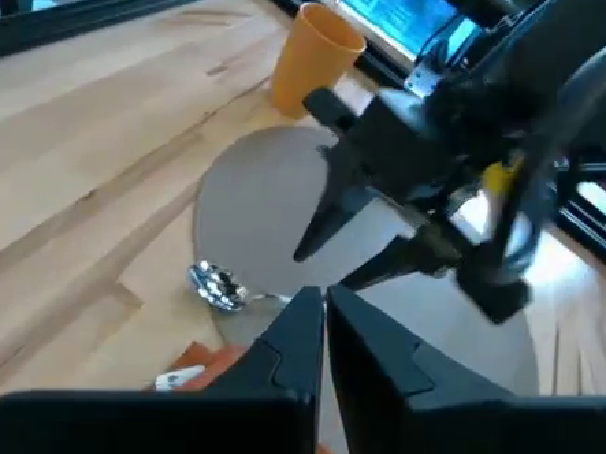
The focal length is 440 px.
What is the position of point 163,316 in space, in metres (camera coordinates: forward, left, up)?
(0.290, 0.094, -0.060)

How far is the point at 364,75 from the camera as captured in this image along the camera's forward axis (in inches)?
26.63

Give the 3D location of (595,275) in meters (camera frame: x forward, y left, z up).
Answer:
(0.655, -0.418, -0.070)

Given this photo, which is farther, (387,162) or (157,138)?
(157,138)

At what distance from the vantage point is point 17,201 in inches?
11.20

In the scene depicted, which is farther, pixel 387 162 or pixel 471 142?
pixel 471 142

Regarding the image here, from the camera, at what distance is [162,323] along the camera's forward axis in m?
0.286

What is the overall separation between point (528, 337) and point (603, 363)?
4.84 inches

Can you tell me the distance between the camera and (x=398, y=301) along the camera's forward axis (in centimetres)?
41.3

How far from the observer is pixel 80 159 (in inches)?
13.01

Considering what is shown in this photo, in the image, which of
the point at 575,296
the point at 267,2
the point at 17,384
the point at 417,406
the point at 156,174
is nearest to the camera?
the point at 417,406

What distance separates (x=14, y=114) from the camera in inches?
12.75

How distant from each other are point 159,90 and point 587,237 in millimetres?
645

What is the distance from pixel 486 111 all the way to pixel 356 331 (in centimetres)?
20.9

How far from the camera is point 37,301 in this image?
0.835 ft

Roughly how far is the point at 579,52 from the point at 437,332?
0.283m

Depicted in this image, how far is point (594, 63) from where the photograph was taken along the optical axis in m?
0.182

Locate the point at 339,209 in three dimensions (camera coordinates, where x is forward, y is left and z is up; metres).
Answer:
(0.298, -0.024, 0.011)

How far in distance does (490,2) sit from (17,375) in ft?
3.133

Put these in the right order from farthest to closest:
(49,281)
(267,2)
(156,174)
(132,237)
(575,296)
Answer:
1. (267,2)
2. (575,296)
3. (156,174)
4. (132,237)
5. (49,281)

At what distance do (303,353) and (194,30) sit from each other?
531mm

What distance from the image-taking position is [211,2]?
22.86 inches

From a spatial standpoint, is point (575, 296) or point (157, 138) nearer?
point (157, 138)
